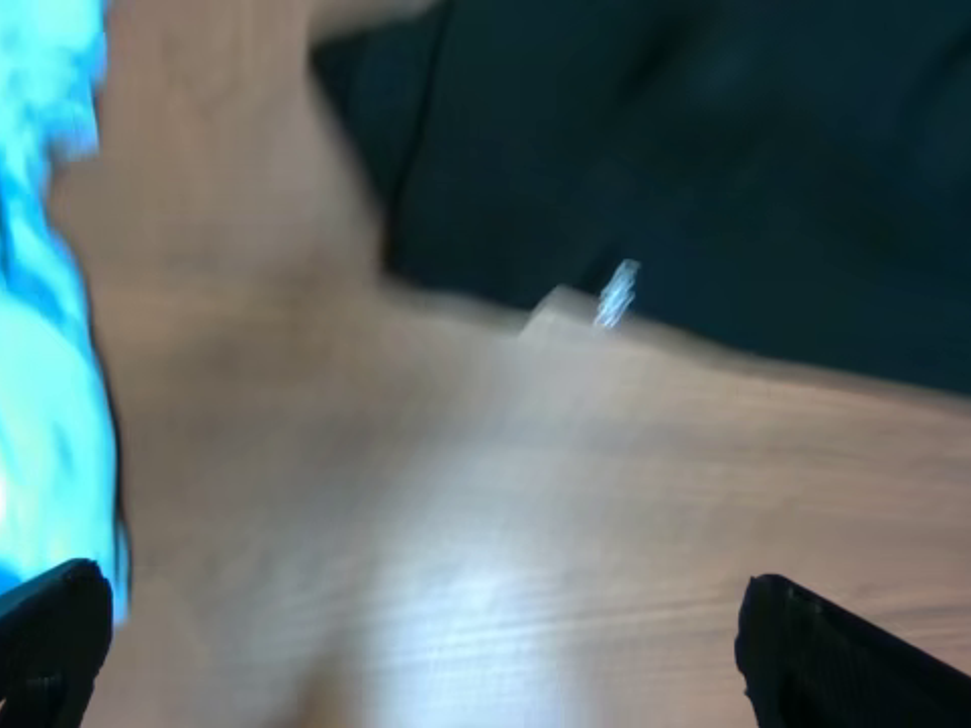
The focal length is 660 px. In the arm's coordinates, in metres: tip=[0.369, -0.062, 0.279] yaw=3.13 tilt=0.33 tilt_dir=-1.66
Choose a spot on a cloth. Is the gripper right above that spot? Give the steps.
Cloth: at (793, 152)
Spot straight below the gripper: (414, 359)
Offset right in the picture ~ 0.210 m
Offset up in the picture ~ 0.117 m
Picture right, in the arm's axes = (cos(yaw), sin(yaw)) = (cos(3.13), sin(3.13)) = (-1.000, 0.012)
Picture up, in the arm's axes = (-sin(yaw), cos(yaw)) = (-0.012, -1.000)
Move = offset right * picture right + offset up * picture up = 0.210 * (-1.000, 0.012) + 0.117 * (-0.012, -1.000) = (-0.211, -0.114) m
New position = tip + move = (0.369, -0.062) + (-0.211, -0.114) = (0.158, -0.176) m
Length of the move = sqrt((-0.211)**2 + (-0.114)**2) = 0.240 m
Lined up (within 0.02 m)? 0.240 >= 0.02, so no
